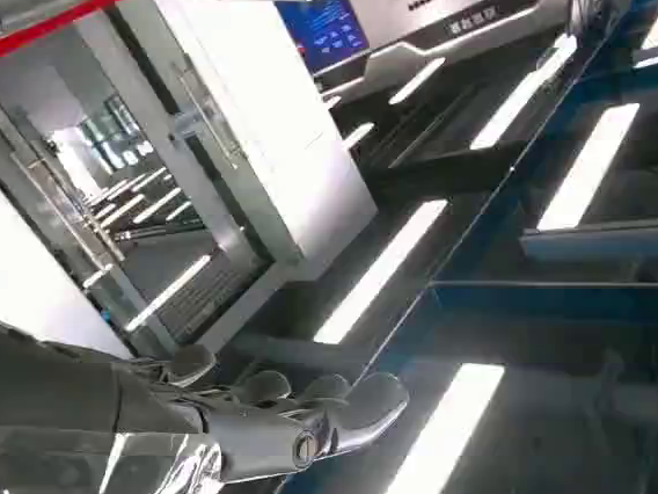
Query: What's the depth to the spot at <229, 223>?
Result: Approximately 3899 mm.
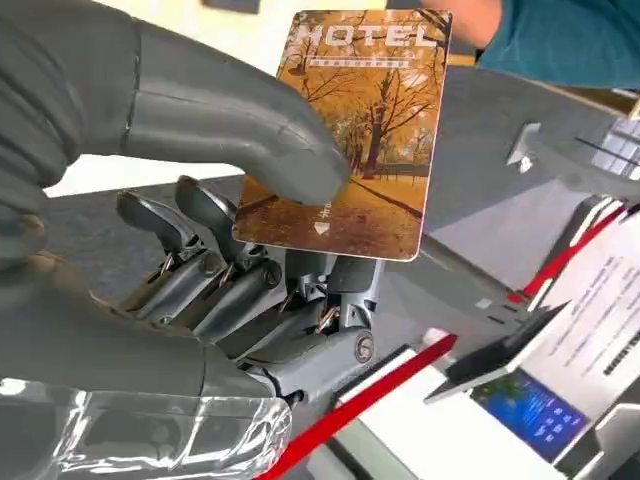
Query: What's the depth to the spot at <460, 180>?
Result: Approximately 2827 mm.
